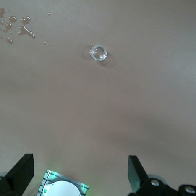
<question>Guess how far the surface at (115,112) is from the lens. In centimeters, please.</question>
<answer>59.6 centimeters</answer>
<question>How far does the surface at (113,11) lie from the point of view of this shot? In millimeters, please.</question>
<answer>511 millimeters</answer>
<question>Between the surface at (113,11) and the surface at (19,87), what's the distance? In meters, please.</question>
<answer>0.426 meters</answer>
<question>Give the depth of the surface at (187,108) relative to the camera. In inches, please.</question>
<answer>22.6 inches</answer>
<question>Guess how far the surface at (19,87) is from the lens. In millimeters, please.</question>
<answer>596 millimeters</answer>
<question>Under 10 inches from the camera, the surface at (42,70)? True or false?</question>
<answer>false</answer>
